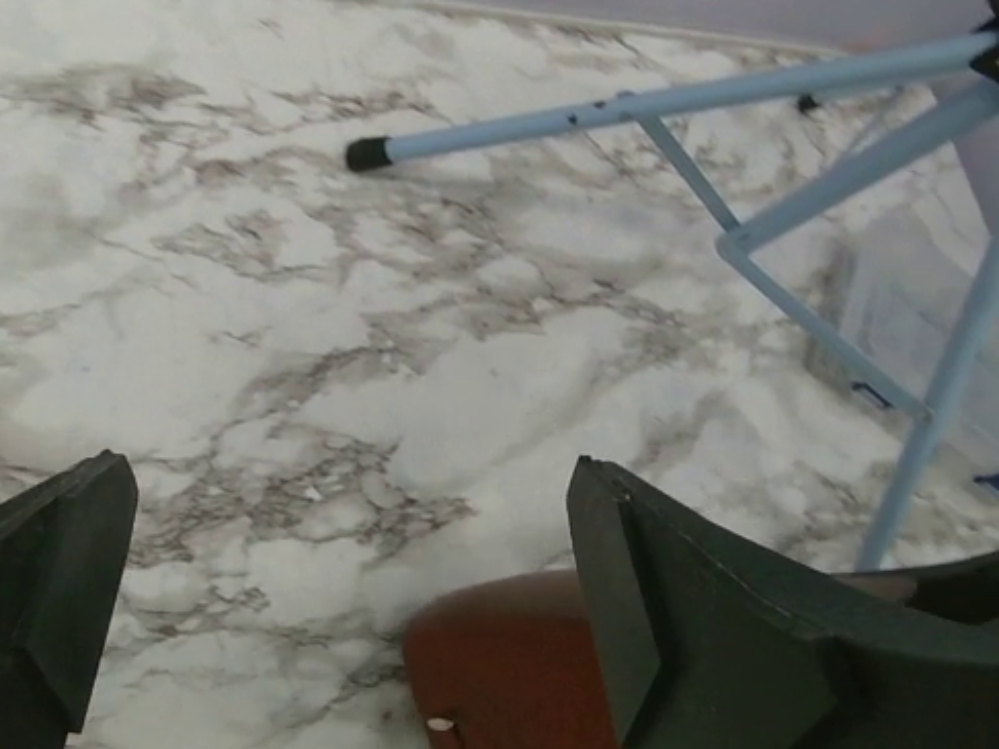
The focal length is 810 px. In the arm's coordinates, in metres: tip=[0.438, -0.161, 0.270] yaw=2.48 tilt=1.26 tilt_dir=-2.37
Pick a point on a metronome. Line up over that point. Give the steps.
Metronome: pixel (515, 715)
Where the gripper would land: (163, 599)
Gap right in the picture ~ 0.131 m
Gap up in the picture ~ -0.049 m
Picture right, in the arm's axes = (cos(yaw), sin(yaw)) = (cos(2.48), sin(2.48)) = (-0.789, 0.614)
Picture up, in the arm's axes = (-sin(yaw), cos(yaw)) = (-0.614, -0.789)
Move = gap right * picture right + gap up * picture up = 0.131 * (-0.789, 0.614) + (-0.049) * (-0.614, -0.789) = (-0.073, 0.119) m
New position = tip + move = (0.438, -0.161) + (-0.073, 0.119) = (0.365, -0.042) m
Length of the move = sqrt((-0.073)**2 + 0.119**2) = 0.140 m
Lined up before the move (within 0.02 m)? 0.140 >= 0.02, so no
